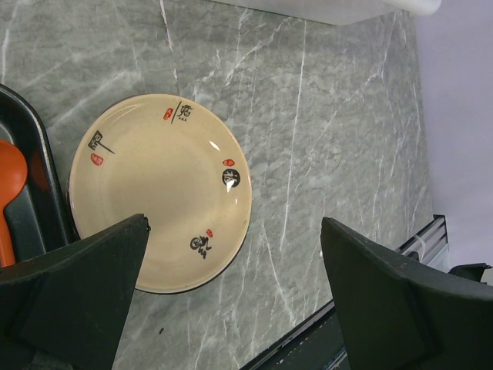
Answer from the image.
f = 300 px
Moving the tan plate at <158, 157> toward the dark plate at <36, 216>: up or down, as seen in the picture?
down
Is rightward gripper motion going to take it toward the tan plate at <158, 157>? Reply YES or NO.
NO
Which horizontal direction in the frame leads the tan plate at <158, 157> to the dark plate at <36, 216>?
left
